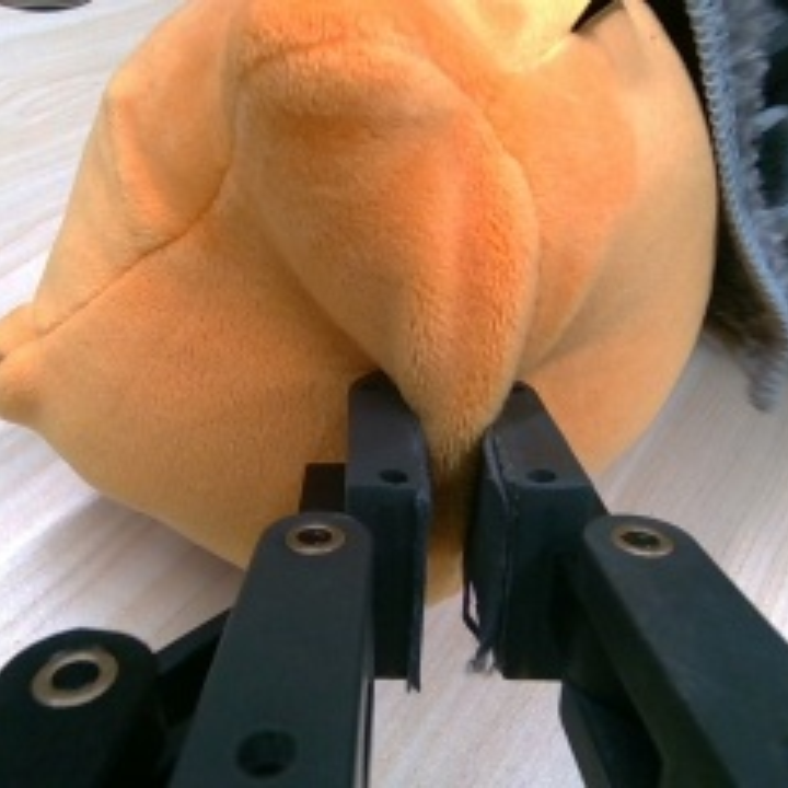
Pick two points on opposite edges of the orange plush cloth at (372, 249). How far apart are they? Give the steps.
Actual size: about 11.0 cm
Edge pixels: (104, 112), (665, 399)
Size in pixels = sqrt((665 - 104)^2 + (399 - 112)^2) = 630 px
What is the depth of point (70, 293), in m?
0.107
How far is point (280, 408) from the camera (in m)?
0.099
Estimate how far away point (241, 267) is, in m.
0.096
